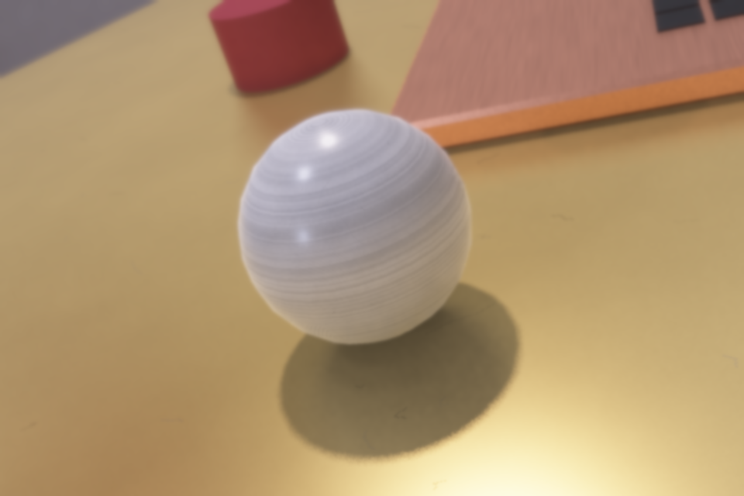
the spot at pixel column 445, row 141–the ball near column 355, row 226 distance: 12.6 centimetres
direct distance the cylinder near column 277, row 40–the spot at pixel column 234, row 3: 4.1 centimetres
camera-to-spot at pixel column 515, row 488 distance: 17.7 centimetres
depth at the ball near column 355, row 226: 19.8 centimetres
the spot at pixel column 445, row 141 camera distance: 31.6 centimetres
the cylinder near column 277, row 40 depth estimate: 42.2 centimetres
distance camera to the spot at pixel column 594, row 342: 20.7 centimetres
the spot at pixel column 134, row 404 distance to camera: 24.1 centimetres
